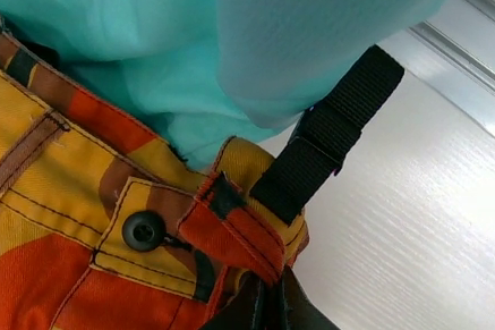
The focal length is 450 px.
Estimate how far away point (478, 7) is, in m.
0.245
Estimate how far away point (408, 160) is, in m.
0.249
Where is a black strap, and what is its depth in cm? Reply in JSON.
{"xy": [326, 133], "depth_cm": 13.0}
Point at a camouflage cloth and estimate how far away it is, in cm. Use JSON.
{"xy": [34, 171], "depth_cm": 17.8}
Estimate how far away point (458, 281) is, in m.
0.255
